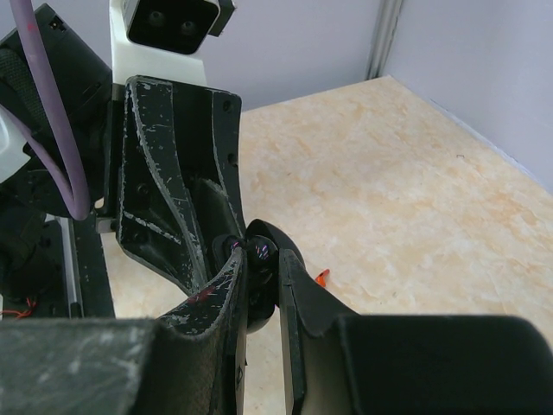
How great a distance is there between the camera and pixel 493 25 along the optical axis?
1.888 feet

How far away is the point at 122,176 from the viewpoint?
187mm

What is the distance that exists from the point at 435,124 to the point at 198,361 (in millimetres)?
764

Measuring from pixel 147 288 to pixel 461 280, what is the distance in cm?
42.7

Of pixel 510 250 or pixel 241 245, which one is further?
pixel 510 250

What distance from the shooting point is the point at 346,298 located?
443 millimetres

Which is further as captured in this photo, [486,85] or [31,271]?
[486,85]

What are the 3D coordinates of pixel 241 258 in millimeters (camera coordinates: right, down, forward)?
(-13, 19, 130)

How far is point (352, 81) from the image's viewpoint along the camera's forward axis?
86.3 centimetres

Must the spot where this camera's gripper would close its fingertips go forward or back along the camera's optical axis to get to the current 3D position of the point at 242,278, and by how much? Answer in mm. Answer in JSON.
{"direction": "back", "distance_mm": 36}

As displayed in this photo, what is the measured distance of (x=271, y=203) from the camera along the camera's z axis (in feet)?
1.801

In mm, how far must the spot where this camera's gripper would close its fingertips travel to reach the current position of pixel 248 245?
10

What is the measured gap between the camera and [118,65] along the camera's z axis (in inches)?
7.32

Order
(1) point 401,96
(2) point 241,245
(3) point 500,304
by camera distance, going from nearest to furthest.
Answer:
(2) point 241,245 → (3) point 500,304 → (1) point 401,96

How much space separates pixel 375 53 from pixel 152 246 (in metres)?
0.805

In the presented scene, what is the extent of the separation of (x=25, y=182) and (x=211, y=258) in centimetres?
20.4

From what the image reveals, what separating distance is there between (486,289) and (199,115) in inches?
17.58

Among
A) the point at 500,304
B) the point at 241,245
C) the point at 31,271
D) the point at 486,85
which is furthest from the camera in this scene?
the point at 486,85

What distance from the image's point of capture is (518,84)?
1.879ft

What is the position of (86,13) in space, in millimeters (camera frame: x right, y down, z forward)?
(-299, -310, 528)

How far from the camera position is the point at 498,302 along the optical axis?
442 millimetres

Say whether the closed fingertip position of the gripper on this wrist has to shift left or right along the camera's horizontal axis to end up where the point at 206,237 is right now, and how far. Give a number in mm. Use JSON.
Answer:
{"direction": "left", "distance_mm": 38}

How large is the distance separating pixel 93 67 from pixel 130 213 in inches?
4.44

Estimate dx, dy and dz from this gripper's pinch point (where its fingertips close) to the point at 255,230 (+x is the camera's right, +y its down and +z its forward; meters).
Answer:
(-0.007, -0.010, 0.019)

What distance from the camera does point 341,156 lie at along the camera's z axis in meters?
0.628

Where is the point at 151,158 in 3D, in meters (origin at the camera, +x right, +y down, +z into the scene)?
(-0.064, -0.026, 0.173)

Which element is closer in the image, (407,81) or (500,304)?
(500,304)
